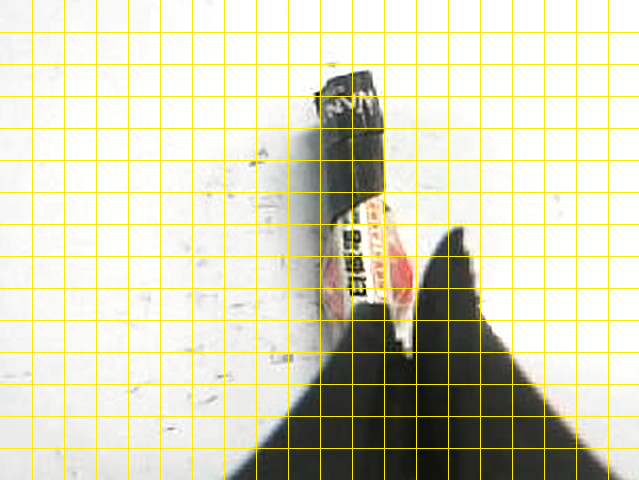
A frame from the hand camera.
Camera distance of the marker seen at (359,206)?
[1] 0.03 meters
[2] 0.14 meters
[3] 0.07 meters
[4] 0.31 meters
4
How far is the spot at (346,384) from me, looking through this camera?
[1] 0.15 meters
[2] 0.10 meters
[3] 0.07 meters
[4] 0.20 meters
2
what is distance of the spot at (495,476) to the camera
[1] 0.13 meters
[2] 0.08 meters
2
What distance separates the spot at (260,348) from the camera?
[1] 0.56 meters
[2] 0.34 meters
2
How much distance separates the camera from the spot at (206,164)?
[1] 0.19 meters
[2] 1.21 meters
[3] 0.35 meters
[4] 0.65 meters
3
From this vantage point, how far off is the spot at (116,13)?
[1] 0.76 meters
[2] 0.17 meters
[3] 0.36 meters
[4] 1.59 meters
3
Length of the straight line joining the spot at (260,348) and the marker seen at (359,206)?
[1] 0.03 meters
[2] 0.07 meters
2
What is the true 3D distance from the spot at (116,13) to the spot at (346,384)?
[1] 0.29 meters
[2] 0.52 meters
1
